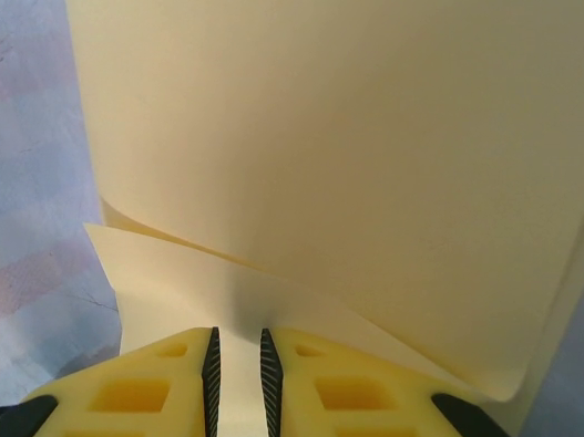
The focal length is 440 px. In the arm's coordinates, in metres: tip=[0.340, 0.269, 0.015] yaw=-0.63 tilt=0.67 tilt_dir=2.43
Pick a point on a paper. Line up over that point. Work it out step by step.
Paper: at (345, 105)
Going straight down, the gripper lands at: (254, 337)
Offset right in the image ≈ 0.017 m
Offset up in the image ≈ 0.053 m
Image right, in the arm's axes = (cos(yaw), sin(yaw)) = (cos(-0.63), sin(-0.63)) = (0.808, -0.589)
Image up, in the arm's axes = (-sin(yaw), cos(yaw)) = (0.589, 0.808)
Move = offset right × image right + offset up × image up = 0.017 × (0.808, -0.589) + 0.053 × (0.589, 0.808) = (0.045, 0.033) m
Goal = tip + move = (0.340, 0.269) + (0.045, 0.033) = (0.385, 0.302) m
Length of the move = √(0.045² + 0.033²) = 0.056 m
Lined up before the move (within 0.02 m)? 0.056 ≥ 0.02, so no
